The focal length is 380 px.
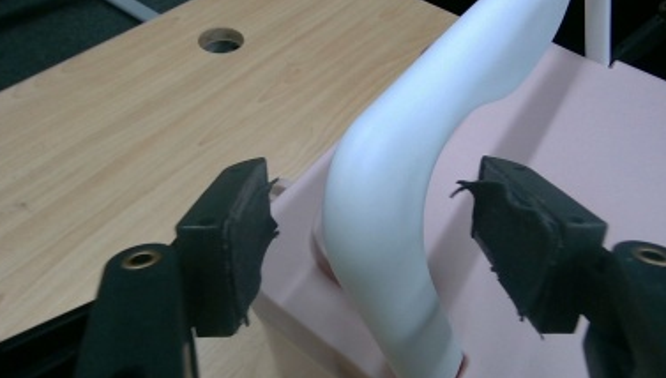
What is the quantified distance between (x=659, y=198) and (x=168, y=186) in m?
0.327

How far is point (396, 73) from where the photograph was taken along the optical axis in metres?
0.433

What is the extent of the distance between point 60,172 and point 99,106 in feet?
0.257

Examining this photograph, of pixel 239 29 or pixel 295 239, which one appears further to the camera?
pixel 239 29

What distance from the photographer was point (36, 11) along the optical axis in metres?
1.533

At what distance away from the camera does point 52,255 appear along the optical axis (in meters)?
0.277

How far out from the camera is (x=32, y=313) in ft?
0.828

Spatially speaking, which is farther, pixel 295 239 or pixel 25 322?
pixel 25 322

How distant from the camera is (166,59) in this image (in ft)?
1.357

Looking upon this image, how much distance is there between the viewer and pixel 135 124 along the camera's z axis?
356 millimetres

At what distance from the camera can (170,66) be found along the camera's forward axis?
16.00 inches

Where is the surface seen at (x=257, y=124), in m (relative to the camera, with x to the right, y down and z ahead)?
(-0.071, -0.061, 0.367)

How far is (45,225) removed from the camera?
0.290 meters

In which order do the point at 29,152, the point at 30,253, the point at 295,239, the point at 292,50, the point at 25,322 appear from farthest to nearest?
the point at 292,50
the point at 29,152
the point at 30,253
the point at 25,322
the point at 295,239

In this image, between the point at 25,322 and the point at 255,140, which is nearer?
the point at 25,322

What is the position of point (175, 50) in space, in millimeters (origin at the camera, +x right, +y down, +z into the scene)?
(-169, -150, 423)

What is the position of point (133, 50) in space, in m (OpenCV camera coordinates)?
(-0.211, -0.147, 0.417)

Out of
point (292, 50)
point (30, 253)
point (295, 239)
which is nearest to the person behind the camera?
point (295, 239)

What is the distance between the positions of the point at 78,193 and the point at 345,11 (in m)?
0.368

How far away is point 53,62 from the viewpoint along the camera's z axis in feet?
4.520

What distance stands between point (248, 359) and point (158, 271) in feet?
0.645

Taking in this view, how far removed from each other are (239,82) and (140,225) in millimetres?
180

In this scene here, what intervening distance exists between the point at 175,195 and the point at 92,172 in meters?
0.073
